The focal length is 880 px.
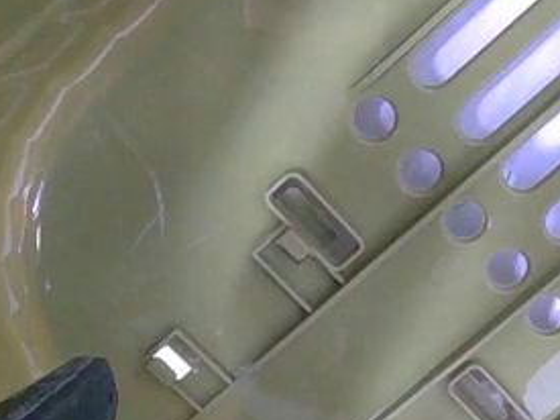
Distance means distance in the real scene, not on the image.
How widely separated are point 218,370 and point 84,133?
0.066m

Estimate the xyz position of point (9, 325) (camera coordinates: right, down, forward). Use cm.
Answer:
(-6.6, 2.9, 22.1)

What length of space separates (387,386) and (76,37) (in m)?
0.113

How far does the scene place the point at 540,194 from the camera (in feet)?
0.677

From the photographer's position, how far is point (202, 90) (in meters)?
0.209

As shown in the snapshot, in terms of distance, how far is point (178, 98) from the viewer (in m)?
0.211

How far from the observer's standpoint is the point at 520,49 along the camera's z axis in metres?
0.200

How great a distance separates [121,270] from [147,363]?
24 millimetres

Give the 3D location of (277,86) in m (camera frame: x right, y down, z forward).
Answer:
(0.000, -0.028, 0.205)

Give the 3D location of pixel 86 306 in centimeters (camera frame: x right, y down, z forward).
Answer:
(-4.7, 2.4, 22.0)

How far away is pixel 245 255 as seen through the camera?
0.703ft

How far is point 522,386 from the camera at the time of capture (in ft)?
0.710

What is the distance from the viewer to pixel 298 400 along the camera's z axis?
22.1cm

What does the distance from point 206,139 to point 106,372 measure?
0.245ft

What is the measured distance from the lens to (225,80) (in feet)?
0.681

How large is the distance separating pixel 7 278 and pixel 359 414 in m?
0.093

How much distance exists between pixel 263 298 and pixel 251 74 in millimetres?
54

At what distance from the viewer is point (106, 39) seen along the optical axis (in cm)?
21.2
